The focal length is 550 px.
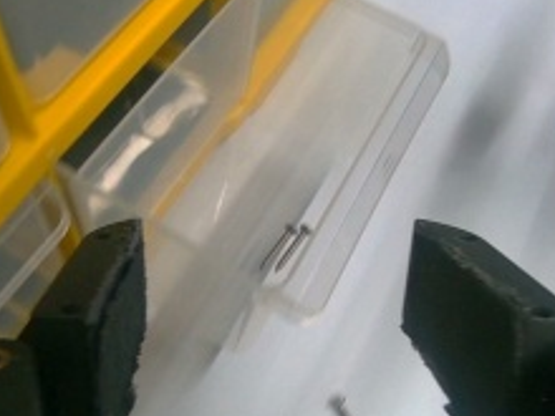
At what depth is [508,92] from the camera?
345 mm

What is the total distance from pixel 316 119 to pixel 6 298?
0.682ft

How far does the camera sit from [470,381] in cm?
8.4

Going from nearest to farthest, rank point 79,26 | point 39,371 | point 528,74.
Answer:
point 39,371 < point 79,26 < point 528,74

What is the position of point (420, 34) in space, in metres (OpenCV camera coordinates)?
(0.050, -0.062, 0.202)

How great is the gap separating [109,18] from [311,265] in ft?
0.292

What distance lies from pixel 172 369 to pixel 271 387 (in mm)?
44

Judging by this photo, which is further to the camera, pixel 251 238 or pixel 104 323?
pixel 251 238

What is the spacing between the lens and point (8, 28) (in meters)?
0.118

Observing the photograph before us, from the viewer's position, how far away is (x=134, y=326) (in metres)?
0.087

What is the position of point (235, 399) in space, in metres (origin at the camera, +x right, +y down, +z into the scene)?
(-0.018, 0.082, 0.232)

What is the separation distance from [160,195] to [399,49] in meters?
0.115

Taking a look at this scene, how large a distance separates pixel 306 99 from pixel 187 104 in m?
0.122

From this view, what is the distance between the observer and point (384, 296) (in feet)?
0.876

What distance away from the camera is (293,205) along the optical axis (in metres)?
0.284

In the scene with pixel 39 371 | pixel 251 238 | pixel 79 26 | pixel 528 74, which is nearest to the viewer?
pixel 39 371

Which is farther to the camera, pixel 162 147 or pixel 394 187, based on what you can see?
pixel 394 187

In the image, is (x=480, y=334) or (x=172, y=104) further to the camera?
(x=172, y=104)

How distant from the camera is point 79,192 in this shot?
0.153m

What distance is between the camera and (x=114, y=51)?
6.17 inches

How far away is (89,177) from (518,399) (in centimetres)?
12.9

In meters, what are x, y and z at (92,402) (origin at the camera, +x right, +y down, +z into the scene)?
(-0.023, 0.024, 0.066)

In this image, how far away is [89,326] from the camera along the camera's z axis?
6.5cm
